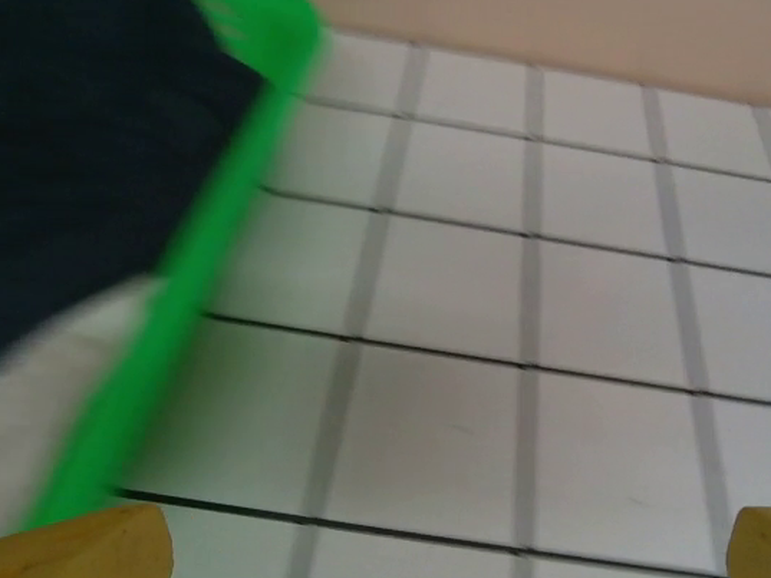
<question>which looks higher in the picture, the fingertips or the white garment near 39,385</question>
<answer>The white garment near 39,385</answer>
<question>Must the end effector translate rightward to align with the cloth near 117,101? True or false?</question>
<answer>False</answer>
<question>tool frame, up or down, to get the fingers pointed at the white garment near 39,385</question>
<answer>Down</answer>
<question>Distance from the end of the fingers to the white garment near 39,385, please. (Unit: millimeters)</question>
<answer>193 mm</answer>
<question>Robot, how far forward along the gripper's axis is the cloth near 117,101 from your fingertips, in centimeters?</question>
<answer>25.8 cm</answer>
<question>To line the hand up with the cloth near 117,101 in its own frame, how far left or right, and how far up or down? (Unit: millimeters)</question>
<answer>Left: 179 mm, then up: 47 mm</answer>
